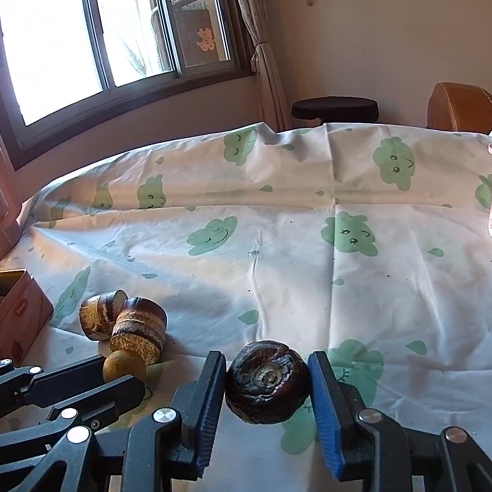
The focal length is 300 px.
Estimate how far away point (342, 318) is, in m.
0.167
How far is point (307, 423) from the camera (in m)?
0.126
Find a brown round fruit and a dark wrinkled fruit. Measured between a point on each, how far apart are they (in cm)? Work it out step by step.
Brown round fruit: pixel (121, 362), depth ≈ 14.2 cm
Dark wrinkled fruit: pixel (267, 380), depth ≈ 10.8 cm
Gap in the image plane ≈ 7.9 cm
Depth gap = 14.2 − 10.8 = 3.4 cm
Straight-line distance = √(gap in the image plane² + depth gap²) = √(7.9² + 3.4²) = 8.6 cm
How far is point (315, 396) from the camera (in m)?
0.101
